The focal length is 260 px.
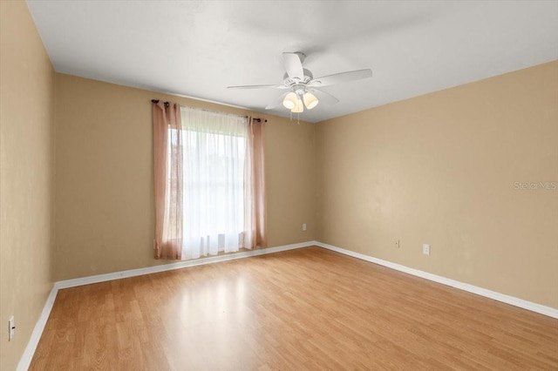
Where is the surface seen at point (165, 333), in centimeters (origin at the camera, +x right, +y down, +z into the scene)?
(-94, 122, 213)

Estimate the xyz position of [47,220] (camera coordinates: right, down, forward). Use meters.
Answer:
(-2.36, 0.36, 2.65)

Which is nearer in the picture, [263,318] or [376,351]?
[376,351]

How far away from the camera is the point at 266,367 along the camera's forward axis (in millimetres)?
1746

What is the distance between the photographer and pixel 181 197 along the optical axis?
12.2 feet

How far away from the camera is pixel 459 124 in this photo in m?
3.22

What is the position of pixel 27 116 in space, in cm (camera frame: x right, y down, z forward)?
(-185, -51, 190)

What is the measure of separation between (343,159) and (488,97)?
7.30 ft

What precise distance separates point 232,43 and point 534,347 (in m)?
3.49

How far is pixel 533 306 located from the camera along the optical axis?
8.60 feet

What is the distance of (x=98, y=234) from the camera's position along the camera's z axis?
3230 millimetres

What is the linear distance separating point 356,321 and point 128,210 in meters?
3.03

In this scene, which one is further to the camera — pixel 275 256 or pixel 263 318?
pixel 275 256

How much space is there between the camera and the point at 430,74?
116 inches

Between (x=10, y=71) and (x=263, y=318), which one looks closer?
(x=10, y=71)

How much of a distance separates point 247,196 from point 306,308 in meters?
2.23

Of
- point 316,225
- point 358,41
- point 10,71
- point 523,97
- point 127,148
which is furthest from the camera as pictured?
point 316,225

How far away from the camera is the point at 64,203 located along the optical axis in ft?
9.96

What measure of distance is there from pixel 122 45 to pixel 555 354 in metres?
4.34

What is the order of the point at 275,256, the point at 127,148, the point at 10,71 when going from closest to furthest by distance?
the point at 10,71 < the point at 127,148 < the point at 275,256

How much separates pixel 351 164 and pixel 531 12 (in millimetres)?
2924

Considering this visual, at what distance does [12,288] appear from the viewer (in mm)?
1552

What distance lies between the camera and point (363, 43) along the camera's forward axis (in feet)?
7.68
